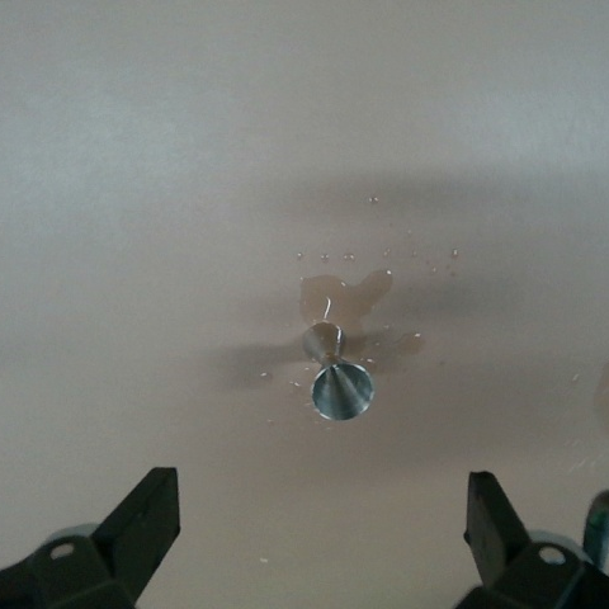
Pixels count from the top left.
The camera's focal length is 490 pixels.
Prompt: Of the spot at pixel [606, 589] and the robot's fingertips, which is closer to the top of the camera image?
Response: The robot's fingertips

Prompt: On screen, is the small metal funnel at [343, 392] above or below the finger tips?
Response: Above

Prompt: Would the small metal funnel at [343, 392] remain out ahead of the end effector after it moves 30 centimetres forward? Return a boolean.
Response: False

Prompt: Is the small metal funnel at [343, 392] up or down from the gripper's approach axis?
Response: Down

